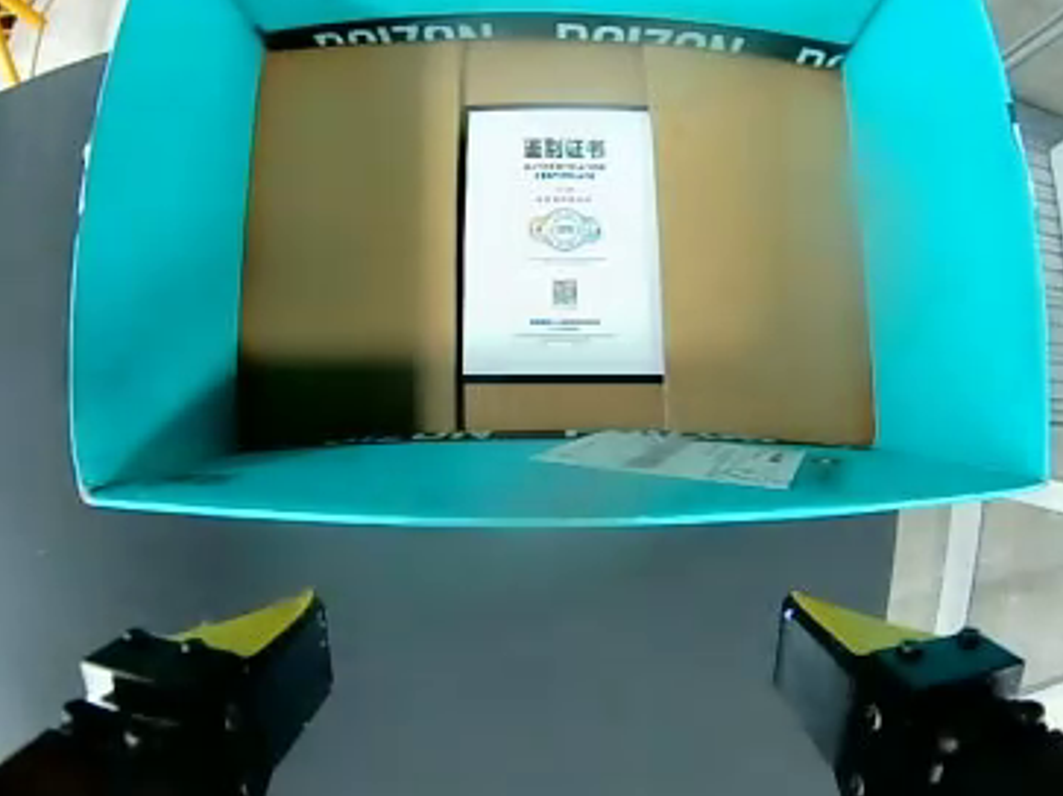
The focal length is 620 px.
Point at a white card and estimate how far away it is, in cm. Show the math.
Location: (563, 302)
Endpoints: (464, 242), (657, 242)
Apparent span = 657 - 464 = 193 px
Physical span ≈ 11.1 cm
Distance from the camera = focal length * physical span / apparent span = 620 * 11.1 / 193 = 35.7 cm
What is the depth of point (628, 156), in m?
0.344
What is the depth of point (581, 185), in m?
0.344
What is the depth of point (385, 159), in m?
0.341
